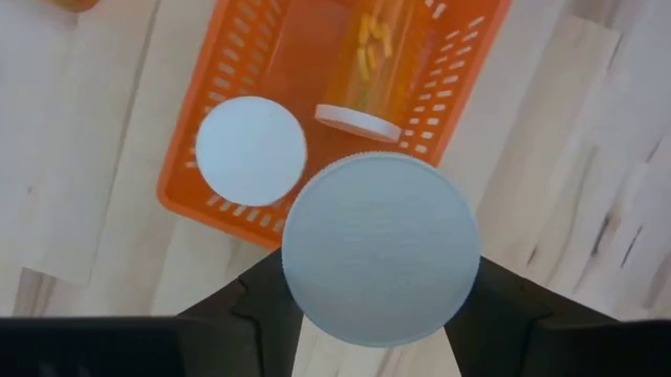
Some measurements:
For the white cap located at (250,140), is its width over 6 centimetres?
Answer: No.
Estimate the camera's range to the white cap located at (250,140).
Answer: 13.8 centimetres.
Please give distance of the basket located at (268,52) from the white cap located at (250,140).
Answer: 7.9 centimetres.
